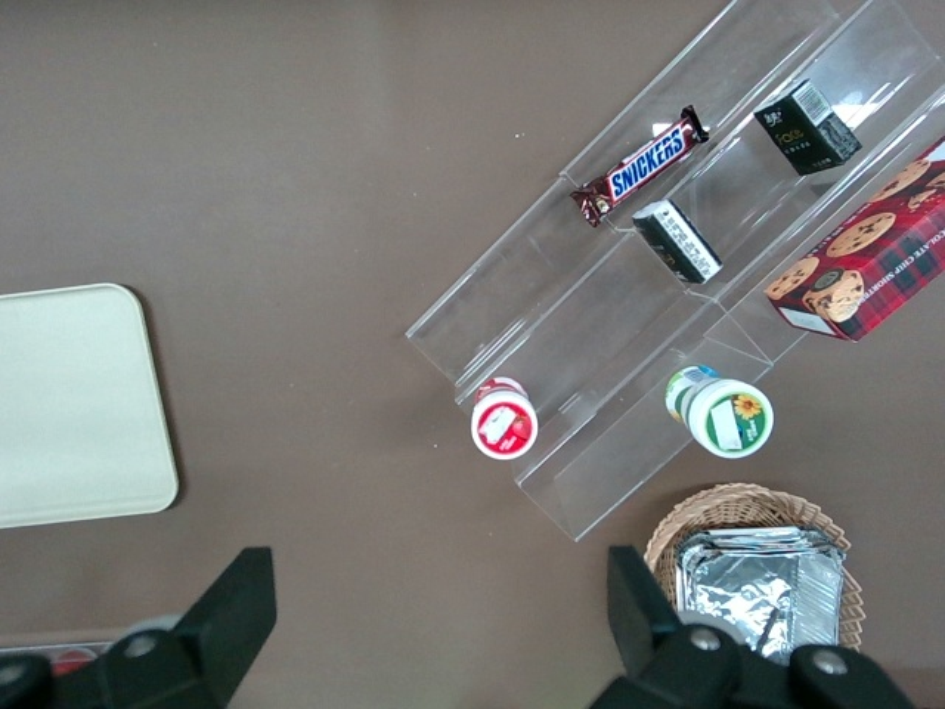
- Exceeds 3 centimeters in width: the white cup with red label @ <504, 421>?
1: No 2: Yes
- 2
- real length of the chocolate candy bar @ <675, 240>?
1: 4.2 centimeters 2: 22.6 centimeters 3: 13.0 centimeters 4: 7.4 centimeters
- 4
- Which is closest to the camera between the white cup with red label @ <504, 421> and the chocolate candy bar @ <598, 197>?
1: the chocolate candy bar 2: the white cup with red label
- 2
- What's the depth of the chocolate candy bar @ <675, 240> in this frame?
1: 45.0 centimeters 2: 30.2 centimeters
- 1
